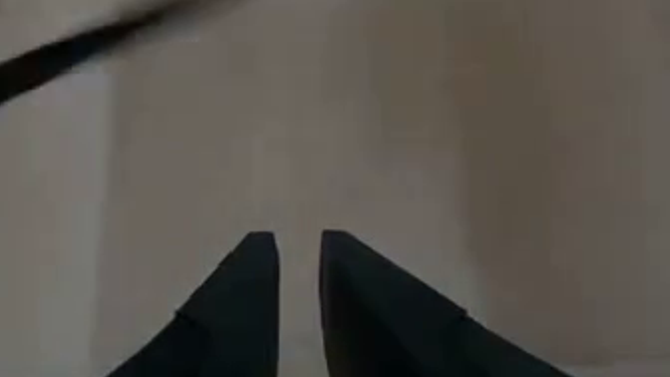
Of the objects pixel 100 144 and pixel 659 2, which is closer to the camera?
pixel 659 2

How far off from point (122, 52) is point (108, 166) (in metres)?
0.033

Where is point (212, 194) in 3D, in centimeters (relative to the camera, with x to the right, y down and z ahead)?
(-2.9, 0.1, 15.1)

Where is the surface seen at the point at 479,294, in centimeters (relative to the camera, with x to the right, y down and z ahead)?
(2.7, 2.0, 13.3)

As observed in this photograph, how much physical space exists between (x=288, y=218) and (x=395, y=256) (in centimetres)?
2.5

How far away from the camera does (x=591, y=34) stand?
143 millimetres

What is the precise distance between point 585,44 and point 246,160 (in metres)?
0.077

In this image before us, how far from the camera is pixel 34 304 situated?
0.153 m

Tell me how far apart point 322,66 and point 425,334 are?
0.094m

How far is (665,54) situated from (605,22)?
0.013 metres

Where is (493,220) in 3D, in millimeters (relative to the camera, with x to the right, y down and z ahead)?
(31, 6, 137)

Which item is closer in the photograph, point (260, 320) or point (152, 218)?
point (260, 320)

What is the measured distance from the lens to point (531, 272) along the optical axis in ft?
0.434

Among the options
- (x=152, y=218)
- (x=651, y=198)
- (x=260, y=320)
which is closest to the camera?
(x=260, y=320)

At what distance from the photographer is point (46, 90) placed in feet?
0.561

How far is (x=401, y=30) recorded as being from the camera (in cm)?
15.3

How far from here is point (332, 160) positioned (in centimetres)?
14.7

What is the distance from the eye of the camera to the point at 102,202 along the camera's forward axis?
0.515 feet

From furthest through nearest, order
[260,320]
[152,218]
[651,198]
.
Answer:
1. [152,218]
2. [651,198]
3. [260,320]

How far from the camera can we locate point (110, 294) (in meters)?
0.150

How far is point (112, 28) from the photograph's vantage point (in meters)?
0.172

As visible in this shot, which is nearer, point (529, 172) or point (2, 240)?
point (529, 172)

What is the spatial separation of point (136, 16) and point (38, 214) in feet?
0.195
